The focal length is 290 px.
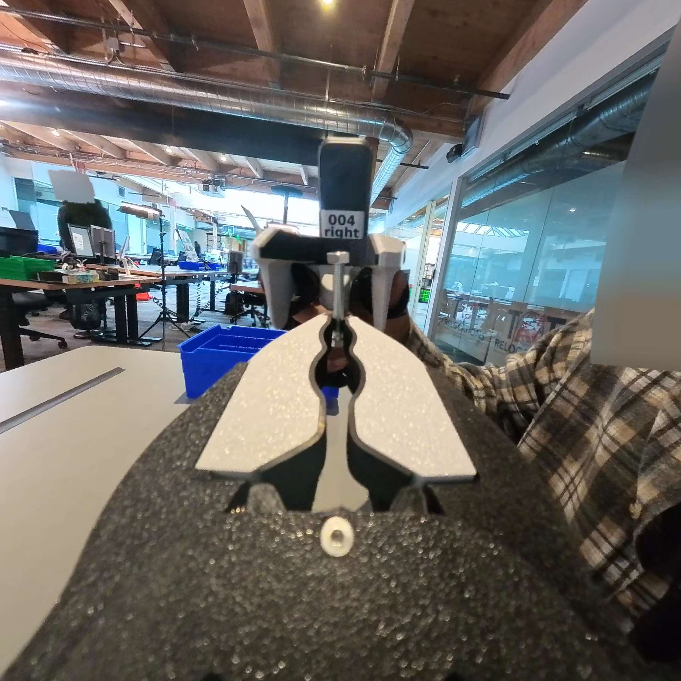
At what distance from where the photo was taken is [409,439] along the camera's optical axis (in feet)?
0.234

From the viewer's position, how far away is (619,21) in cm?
178.6

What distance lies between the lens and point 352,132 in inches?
134.98

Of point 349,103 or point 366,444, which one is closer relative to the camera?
point 366,444

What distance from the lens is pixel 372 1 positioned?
2.506 metres

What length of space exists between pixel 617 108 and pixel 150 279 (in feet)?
13.259

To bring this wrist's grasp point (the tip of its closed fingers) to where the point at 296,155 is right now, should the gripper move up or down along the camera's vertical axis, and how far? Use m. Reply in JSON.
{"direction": "up", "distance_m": 2.560}

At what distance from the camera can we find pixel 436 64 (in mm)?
3051

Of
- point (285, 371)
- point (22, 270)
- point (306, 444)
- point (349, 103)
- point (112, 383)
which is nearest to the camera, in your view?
point (306, 444)

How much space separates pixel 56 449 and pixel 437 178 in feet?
16.884

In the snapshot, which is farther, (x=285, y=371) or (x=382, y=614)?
(x=285, y=371)

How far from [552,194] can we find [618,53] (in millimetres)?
1159

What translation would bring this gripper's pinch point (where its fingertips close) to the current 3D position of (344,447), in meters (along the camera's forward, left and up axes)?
(0.300, -0.007, -0.175)

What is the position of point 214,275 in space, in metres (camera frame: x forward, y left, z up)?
(4.202, 1.849, 0.957)

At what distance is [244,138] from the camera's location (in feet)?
12.640

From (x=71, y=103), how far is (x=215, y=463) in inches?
234.74

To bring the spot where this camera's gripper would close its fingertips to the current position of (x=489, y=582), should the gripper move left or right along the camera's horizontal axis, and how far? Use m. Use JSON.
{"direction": "right", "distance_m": 0.024}

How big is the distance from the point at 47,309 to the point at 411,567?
569.8 cm

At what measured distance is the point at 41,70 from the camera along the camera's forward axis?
10.206 feet

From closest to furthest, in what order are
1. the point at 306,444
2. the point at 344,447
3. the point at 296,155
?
the point at 306,444 < the point at 344,447 < the point at 296,155

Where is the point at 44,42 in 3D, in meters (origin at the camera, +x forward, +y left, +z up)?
(3.298, 3.417, 3.445)

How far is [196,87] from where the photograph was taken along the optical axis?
3155 millimetres

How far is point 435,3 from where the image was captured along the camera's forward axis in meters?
2.445

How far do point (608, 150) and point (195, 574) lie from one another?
148.45 inches

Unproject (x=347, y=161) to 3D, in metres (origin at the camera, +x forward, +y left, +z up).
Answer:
(0.231, -0.005, 0.145)

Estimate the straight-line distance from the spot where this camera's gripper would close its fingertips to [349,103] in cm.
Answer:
413.4

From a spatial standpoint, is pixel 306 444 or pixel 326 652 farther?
pixel 306 444
